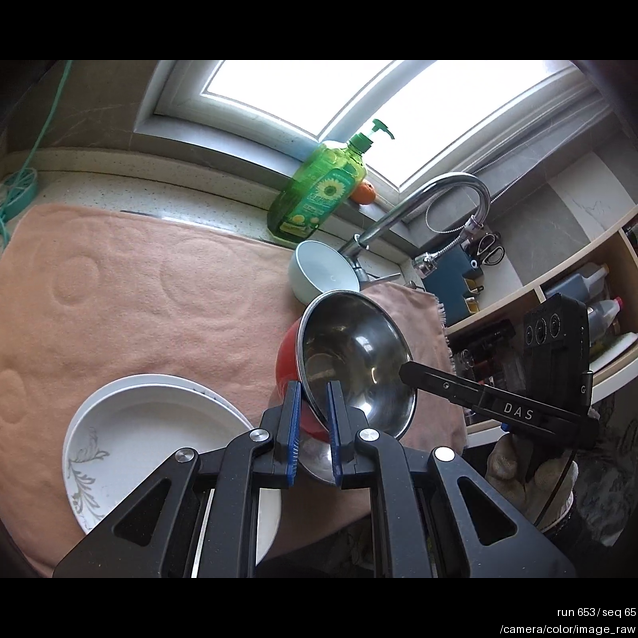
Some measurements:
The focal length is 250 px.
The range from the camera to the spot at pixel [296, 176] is 37.6 cm.
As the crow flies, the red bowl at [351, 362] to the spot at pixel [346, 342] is 1.8 cm.
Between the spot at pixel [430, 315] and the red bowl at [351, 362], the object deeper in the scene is the spot at pixel [430, 315].
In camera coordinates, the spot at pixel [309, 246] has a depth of 35.2 cm.
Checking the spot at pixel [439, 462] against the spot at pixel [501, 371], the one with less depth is the spot at pixel [439, 462].
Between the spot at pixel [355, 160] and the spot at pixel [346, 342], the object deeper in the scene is the spot at pixel [355, 160].
